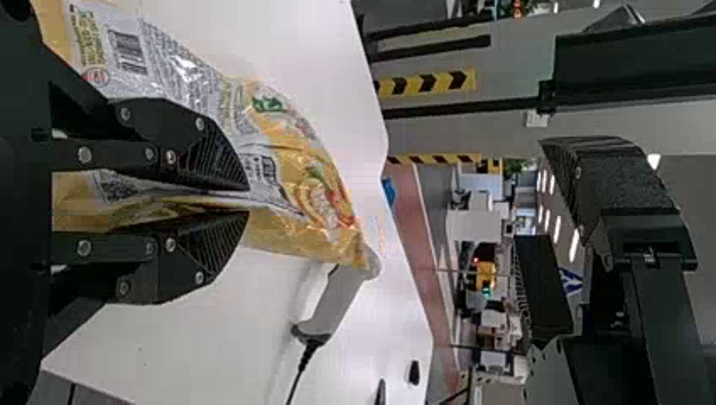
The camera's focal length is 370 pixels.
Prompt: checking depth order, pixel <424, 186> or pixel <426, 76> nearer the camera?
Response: Pixel <426, 76>.

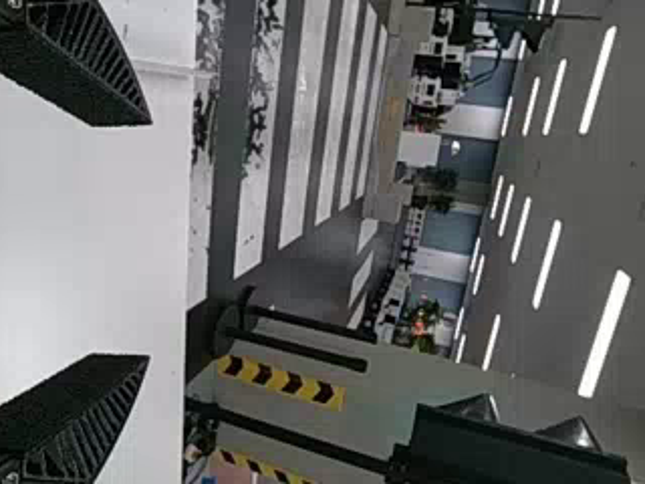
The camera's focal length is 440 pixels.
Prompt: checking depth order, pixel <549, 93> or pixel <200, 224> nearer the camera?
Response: Pixel <200, 224>.

